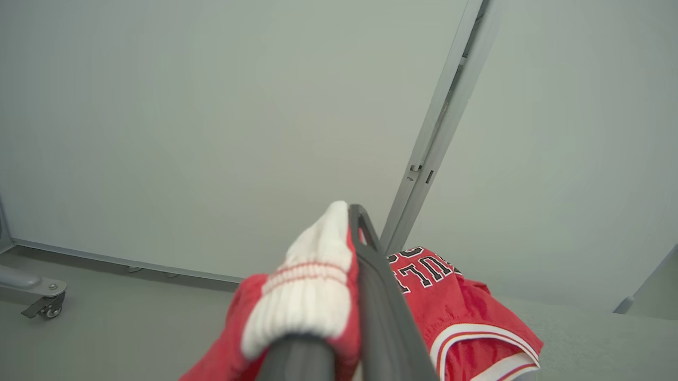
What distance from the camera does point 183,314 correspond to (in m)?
0.655

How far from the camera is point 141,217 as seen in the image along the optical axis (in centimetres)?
62.7

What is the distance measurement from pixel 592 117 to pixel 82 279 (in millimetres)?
1379

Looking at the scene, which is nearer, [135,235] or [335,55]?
[335,55]

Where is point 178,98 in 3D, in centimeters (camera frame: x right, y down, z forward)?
(-33.3, -18.9, 53.2)

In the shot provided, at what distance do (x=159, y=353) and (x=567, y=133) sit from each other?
42.94 inches

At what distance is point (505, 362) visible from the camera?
284 mm

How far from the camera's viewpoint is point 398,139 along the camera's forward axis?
24.00 inches

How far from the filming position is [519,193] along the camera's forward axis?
68.2 centimetres

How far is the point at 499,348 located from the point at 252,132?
564 millimetres

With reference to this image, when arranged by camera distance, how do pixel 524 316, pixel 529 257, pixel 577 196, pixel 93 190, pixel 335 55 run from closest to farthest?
pixel 524 316 → pixel 335 55 → pixel 93 190 → pixel 577 196 → pixel 529 257

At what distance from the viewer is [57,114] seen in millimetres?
518

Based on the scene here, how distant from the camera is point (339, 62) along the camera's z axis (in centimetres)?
53.3

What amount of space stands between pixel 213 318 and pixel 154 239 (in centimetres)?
25.3

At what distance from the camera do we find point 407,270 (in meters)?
0.390

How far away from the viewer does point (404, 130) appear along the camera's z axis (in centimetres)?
60.3

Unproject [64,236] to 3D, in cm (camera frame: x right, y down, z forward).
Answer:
(-69.7, 12.2, 62.7)

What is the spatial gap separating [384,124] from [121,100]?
0.562 metres

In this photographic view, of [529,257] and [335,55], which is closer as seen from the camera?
[335,55]

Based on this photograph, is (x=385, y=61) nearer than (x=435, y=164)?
Yes

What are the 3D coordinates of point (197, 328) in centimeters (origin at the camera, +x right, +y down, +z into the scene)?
(-35.0, 34.8, 63.4)

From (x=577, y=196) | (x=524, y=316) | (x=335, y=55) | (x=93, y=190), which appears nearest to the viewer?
(x=524, y=316)

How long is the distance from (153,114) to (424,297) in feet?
2.032
